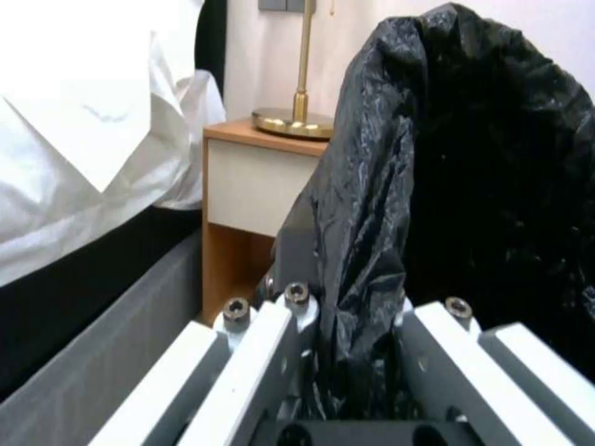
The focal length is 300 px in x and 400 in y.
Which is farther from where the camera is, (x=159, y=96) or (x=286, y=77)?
(x=286, y=77)

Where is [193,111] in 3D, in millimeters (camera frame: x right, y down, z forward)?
(-271, -216, 788)

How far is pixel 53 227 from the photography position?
37.5 cm

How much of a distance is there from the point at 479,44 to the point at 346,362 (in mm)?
131

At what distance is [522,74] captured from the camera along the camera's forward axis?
15.3cm

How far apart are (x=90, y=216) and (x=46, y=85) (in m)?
0.139

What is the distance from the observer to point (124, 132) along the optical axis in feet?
1.272

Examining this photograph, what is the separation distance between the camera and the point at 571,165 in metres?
0.162

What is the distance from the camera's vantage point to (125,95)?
38.4 cm

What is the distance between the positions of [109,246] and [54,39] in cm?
29.5

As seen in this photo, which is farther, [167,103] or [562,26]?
[562,26]

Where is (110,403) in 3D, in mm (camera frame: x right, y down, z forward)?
(-348, 256, 556)

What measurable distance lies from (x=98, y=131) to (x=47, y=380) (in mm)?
299

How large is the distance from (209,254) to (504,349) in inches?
28.20

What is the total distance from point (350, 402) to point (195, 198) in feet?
2.264

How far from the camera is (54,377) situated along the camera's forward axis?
0.451 metres

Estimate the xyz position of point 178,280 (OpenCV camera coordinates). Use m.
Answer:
(-0.299, 0.114, 0.761)

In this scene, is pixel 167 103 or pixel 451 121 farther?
pixel 167 103

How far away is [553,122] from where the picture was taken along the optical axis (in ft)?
0.520

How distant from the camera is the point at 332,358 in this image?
0.092 metres

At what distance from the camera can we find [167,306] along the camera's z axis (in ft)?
2.377

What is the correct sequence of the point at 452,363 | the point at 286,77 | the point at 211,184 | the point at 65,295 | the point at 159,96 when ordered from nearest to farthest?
the point at 452,363 → the point at 159,96 → the point at 65,295 → the point at 211,184 → the point at 286,77

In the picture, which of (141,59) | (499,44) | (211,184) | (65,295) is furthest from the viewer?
(211,184)
